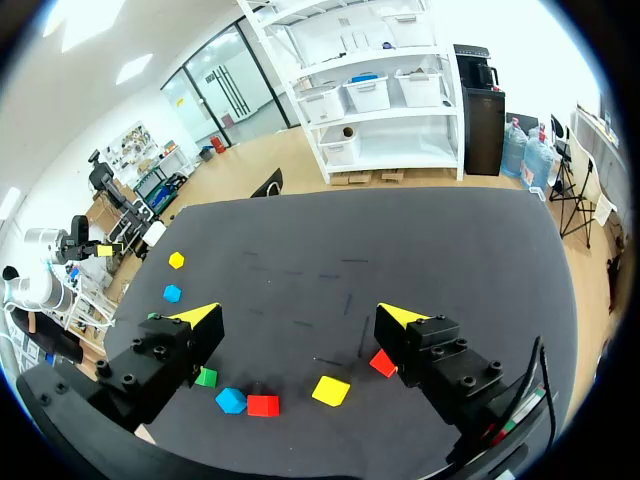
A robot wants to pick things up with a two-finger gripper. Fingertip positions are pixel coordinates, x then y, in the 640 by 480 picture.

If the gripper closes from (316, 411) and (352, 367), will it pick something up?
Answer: Yes

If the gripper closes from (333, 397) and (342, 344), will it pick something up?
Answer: No

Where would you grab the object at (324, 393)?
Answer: [[315, 382], [355, 398]]

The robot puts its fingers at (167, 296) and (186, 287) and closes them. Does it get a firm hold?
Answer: Yes

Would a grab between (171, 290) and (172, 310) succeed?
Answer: Yes

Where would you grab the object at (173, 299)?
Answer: [[170, 306], [181, 286]]

